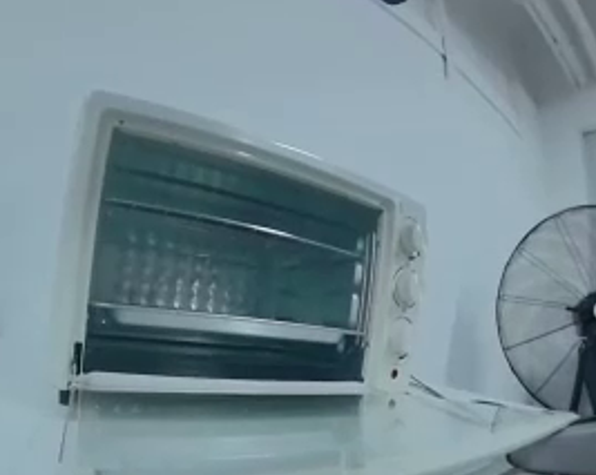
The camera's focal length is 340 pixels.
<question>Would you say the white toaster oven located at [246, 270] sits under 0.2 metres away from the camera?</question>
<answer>No.</answer>
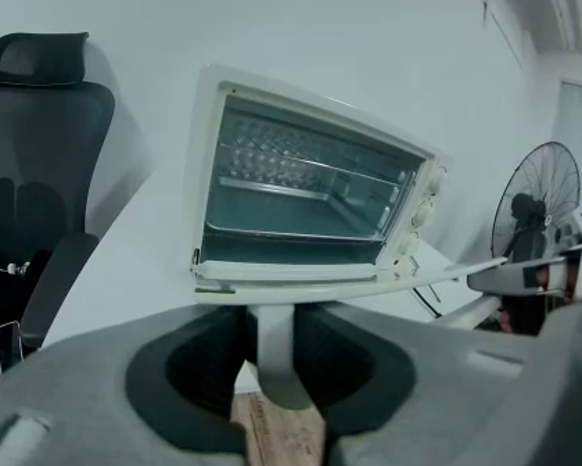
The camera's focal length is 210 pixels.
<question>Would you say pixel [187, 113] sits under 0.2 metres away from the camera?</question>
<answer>No.</answer>
